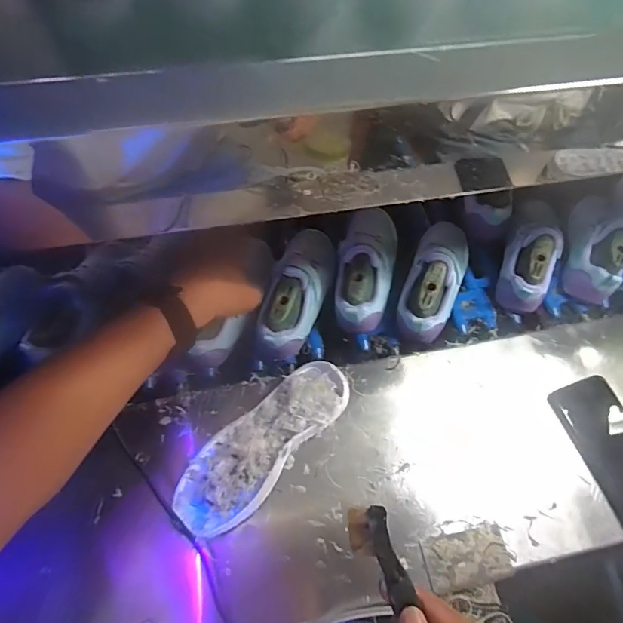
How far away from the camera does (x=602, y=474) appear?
46.9 cm

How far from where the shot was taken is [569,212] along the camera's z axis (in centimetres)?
69.0

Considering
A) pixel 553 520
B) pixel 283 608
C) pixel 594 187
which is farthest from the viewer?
pixel 594 187

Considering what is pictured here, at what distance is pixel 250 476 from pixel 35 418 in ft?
0.690

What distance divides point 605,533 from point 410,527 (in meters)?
0.205

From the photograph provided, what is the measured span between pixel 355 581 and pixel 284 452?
137 mm

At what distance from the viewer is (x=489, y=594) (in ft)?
1.520

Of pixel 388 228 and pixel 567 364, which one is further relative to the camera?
pixel 388 228

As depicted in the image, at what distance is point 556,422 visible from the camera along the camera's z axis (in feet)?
1.628

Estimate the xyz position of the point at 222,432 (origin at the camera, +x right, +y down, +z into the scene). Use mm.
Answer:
(-96, 130, 461)

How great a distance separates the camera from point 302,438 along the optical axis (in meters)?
0.462

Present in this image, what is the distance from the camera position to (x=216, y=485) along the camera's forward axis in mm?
415

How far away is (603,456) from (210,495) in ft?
1.390

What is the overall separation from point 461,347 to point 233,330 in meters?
0.283

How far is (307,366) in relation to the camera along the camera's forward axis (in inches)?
19.51

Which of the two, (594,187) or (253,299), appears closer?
(253,299)

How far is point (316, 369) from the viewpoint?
19.10 inches

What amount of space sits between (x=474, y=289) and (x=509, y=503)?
0.922 ft

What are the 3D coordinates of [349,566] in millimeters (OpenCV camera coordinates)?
(37, 249, 419)

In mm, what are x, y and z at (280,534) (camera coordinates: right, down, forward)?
(-31, 225, 434)

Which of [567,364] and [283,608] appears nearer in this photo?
[283,608]

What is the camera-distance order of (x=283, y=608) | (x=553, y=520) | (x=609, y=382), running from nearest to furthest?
(x=283, y=608)
(x=553, y=520)
(x=609, y=382)

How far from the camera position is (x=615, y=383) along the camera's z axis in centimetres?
51.6
